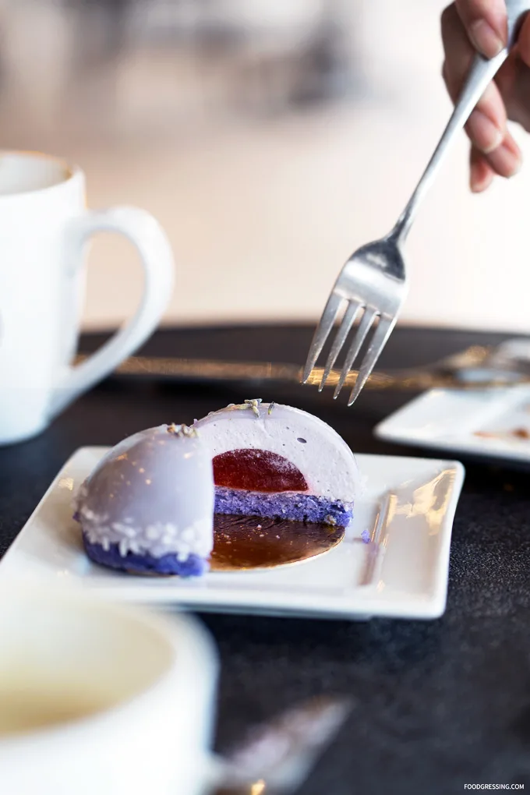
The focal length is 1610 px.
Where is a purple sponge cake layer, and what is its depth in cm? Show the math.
Pixel: (282, 507)
Edge pixels: (215, 499), (352, 513)
Size in the image = √((352 - 215)² + (513 - 499)²) = 138 px
Physical size ≈ 3.9 cm
Distance = focal length · physical size / size in the image = 1610 · 3.9 / 138 = 45.5 cm
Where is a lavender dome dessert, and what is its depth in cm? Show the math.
Pixel: (280, 464)
Edge pixels: (194, 426), (353, 496)
Size in the image = √((353 - 194)² + (496 - 426)²) = 174 px
Physical size ≈ 4.8 cm
Distance = focal length · physical size / size in the image = 1610 · 4.8 / 174 = 44.4 cm
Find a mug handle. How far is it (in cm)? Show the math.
Pixel: (148, 305)
Edge pixels: (52, 416), (141, 210)
Size in the image = √((141 - 52)² + (416 - 210)²) = 224 px
Physical size ≈ 7.1 cm
Distance = focal length · physical size / size in the image = 1610 · 7.1 / 224 = 51.0 cm
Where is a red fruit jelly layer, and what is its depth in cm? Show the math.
Pixel: (257, 471)
Edge pixels: (213, 465), (305, 479)
Size in the image = √((305 - 213)² + (479 - 465)²) = 93 px
Physical size ≈ 2.6 cm
Distance = focal length · physical size / size in the image = 1610 · 2.6 / 93 = 45.0 cm
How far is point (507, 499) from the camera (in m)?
0.47
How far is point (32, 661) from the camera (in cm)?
28.6
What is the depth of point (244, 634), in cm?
38.7
